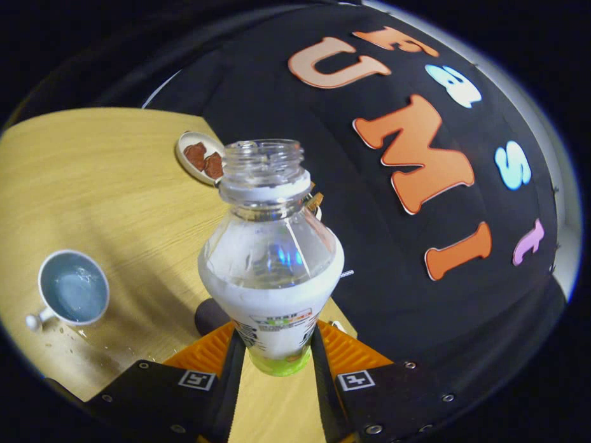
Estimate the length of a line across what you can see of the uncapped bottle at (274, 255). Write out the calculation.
Actual size ≈ 5.6 cm
Edge pixels: (208, 240), (341, 271)
Apparent size = sqrt((341 - 208)^2 + (271 - 240)^2) = 137 px
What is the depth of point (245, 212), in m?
0.071
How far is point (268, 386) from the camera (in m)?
0.299
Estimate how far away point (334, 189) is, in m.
0.579
